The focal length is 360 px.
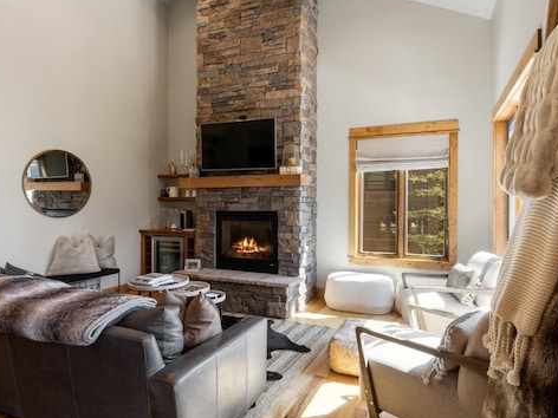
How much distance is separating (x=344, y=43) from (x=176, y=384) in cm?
458

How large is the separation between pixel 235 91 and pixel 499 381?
437 centimetres

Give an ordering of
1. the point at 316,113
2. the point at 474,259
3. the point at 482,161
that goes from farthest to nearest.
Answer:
the point at 316,113
the point at 482,161
the point at 474,259

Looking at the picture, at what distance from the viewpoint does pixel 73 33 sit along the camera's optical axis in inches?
184

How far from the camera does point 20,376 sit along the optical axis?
1883 millimetres

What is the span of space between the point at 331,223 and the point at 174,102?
3.37m

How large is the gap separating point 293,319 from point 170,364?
8.34 ft

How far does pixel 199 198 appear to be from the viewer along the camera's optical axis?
4891 mm

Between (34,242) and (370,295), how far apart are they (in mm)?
3921

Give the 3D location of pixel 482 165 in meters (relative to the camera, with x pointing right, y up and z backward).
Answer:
(2.37, 0.50, -4.15)

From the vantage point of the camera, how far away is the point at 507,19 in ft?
10.1

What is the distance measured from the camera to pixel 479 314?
1.65 metres

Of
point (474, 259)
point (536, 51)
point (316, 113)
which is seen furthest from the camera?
point (316, 113)

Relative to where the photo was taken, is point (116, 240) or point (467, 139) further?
point (116, 240)

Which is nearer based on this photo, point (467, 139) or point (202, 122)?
point (467, 139)

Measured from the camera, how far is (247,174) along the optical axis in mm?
4694

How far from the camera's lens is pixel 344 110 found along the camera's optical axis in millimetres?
4797

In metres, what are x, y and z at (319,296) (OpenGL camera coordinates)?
(0.56, -1.20, -4.84)

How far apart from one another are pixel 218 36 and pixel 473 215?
3.96 m

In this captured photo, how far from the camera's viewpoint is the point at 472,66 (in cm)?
421

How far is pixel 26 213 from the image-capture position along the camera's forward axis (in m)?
4.17

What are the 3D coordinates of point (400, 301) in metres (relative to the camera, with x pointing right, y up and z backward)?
(1.36, -1.04, -3.97)

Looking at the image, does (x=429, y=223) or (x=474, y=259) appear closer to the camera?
(x=474, y=259)
